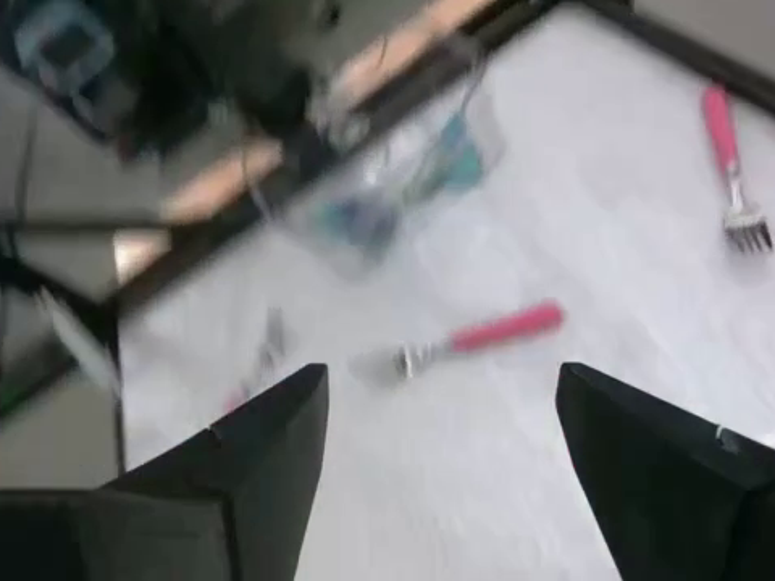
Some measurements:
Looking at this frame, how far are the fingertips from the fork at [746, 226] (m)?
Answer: I estimate 0.40 metres.
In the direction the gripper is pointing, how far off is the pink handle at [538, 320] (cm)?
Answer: That'd be 31 centimetres.
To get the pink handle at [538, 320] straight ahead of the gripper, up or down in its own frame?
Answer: It's down in the gripper's frame.
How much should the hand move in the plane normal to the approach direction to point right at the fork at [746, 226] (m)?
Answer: Shift 0.26 metres to the right and 0.04 metres down.
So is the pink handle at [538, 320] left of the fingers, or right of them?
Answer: Right, that's it.
